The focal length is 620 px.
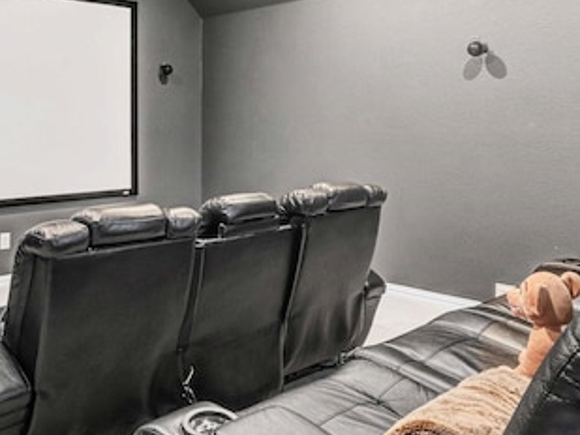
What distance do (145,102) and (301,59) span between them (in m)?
1.53

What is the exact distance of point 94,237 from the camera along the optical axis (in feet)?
5.86

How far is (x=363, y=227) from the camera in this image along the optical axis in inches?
114

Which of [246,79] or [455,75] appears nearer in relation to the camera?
[455,75]

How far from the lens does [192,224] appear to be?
2.02 meters

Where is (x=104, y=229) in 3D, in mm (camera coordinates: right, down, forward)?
(-555, 36, 1800)

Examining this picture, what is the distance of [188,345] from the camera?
2.34m

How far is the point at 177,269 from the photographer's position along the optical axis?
2062 millimetres

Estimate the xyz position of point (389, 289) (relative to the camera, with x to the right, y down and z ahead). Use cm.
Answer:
(73, 53, 499)

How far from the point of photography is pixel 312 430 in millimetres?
1196

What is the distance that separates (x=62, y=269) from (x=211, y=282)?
65 cm

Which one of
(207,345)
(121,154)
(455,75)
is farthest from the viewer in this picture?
(121,154)

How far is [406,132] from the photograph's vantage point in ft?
15.8

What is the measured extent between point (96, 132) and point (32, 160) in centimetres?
66

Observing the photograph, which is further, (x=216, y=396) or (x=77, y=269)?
(x=216, y=396)

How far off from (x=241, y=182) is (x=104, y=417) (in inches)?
158

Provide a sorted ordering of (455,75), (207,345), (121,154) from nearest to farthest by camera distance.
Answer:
1. (207,345)
2. (455,75)
3. (121,154)

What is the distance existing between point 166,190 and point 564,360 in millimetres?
5383

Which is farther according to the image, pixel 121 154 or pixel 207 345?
pixel 121 154

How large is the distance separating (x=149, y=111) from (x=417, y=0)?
262 cm

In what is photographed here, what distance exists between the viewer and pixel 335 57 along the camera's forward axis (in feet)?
16.9

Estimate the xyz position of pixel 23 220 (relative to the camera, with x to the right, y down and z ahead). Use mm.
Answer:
(-2173, 27, 4834)

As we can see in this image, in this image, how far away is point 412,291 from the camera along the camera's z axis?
16.1ft
